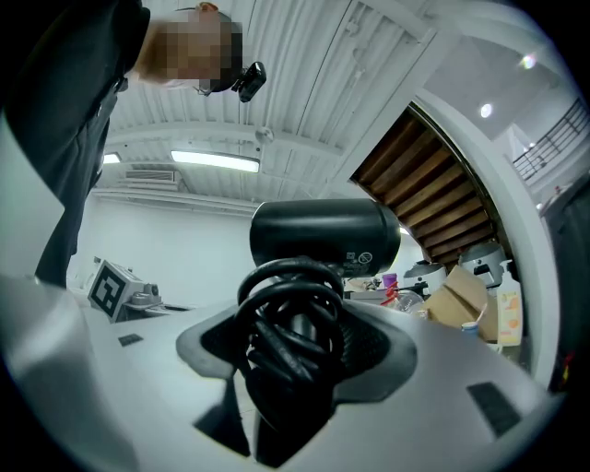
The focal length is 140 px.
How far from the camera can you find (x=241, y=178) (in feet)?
7.30

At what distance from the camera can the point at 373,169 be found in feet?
5.59

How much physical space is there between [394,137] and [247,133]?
1.74 m

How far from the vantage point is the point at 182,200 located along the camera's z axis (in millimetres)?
2109

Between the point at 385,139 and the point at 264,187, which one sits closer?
the point at 385,139

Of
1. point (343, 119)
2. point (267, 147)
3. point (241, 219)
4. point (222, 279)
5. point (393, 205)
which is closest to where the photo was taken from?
point (343, 119)

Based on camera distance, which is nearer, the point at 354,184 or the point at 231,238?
the point at 354,184

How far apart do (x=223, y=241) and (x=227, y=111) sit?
2100 millimetres

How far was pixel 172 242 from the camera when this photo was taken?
7.063ft

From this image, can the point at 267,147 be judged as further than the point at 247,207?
No

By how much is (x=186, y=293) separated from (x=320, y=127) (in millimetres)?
3328

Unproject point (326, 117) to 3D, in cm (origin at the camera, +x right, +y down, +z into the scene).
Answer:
(34.9, -132.2, 132.1)

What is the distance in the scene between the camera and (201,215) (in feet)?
8.09

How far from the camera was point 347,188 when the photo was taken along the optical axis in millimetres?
2071

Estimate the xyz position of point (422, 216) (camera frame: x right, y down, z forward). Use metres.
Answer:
(1.916, -0.243, 1.685)

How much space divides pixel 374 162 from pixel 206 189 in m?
2.97

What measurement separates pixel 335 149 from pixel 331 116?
42.5cm

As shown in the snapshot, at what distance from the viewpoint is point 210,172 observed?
2.06 metres

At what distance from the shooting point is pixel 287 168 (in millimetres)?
2056

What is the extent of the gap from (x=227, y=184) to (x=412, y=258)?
5.23 metres

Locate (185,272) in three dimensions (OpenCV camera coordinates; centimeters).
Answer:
(-202.6, 73.7, 210.8)

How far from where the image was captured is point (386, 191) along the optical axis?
188.6 centimetres

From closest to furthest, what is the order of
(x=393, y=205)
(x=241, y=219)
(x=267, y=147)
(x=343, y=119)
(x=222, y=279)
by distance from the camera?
1. (x=343, y=119)
2. (x=267, y=147)
3. (x=393, y=205)
4. (x=222, y=279)
5. (x=241, y=219)
